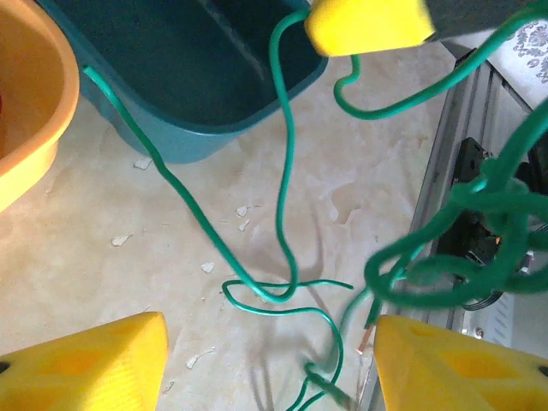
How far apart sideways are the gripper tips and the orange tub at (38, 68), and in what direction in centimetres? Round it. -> 11 centimetres left.
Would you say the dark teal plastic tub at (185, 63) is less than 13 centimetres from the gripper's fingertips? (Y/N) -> N
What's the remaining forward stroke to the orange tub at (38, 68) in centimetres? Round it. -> Around 11 centimetres to go.
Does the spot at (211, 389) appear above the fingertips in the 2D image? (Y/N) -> N.
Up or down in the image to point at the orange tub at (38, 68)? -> Up, toward the orange tub at (38, 68).
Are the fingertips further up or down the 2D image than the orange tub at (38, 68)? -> In the 2D image, the fingertips appear further down.
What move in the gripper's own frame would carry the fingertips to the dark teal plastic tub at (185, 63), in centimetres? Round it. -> Move the gripper 6 centimetres left, 6 centimetres up and 20 centimetres forward.
